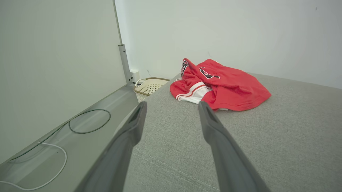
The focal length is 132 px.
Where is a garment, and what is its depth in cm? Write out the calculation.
Pixel: (222, 85)
Edges: (181, 76), (266, 100)
Apparent size = sqrt((266 - 181)^2 + (100 - 76)^2) = 88 px
True size: about 21.1 cm
Depth = focal length * true size / apparent size = 132 * 21.1 / 88 = 31.7 cm
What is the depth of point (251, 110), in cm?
28.0
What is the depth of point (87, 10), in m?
0.651
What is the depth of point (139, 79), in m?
1.039
